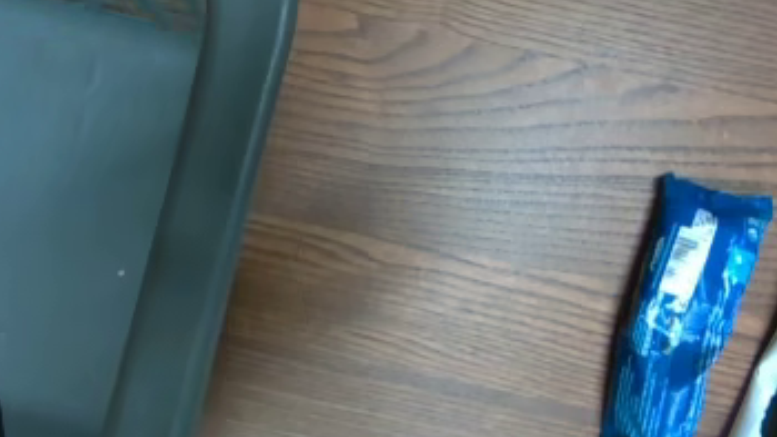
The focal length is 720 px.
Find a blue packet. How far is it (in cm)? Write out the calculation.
Position in the image: (711, 222)
Edge pixels: (623, 338), (713, 361)
Span in the image = sqrt((713 - 623)^2 + (361 - 338)^2) = 93 px
Physical span ≈ 4.6 cm
Depth = focal length * physical span / span in the image = 720 * 4.6 / 93 = 35.6 cm
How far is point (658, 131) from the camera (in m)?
0.413
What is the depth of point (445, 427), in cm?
41.2
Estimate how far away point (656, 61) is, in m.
0.413
